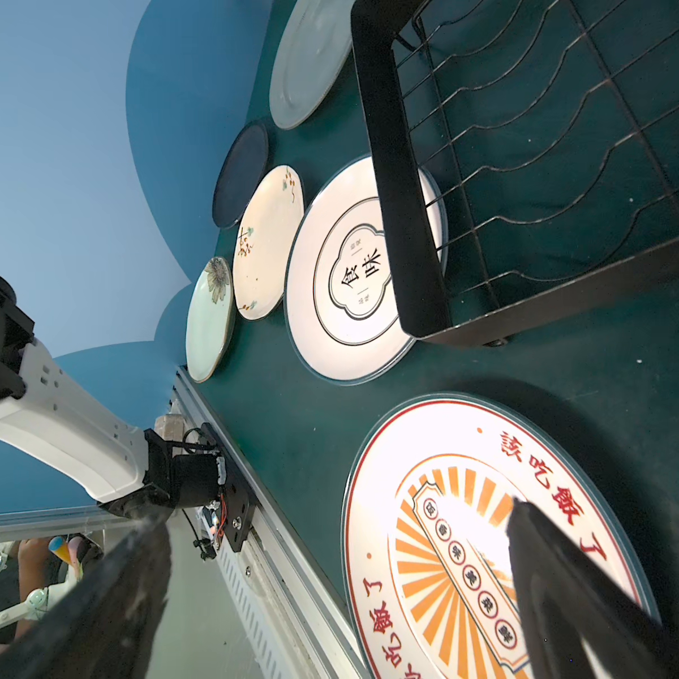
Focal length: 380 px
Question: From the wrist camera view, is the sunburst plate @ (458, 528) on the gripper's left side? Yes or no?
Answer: no

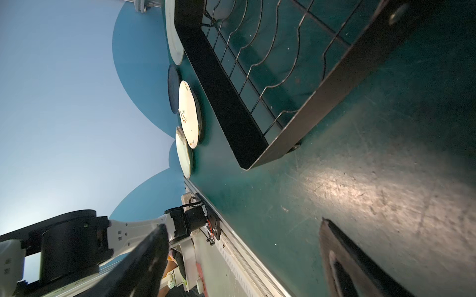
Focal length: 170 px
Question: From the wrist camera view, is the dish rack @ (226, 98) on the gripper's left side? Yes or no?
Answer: yes

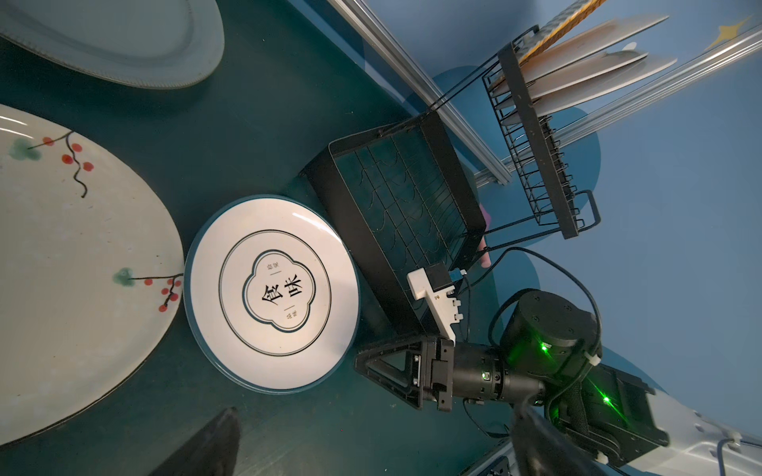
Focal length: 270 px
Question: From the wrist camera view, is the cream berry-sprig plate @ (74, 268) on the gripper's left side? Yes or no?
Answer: yes

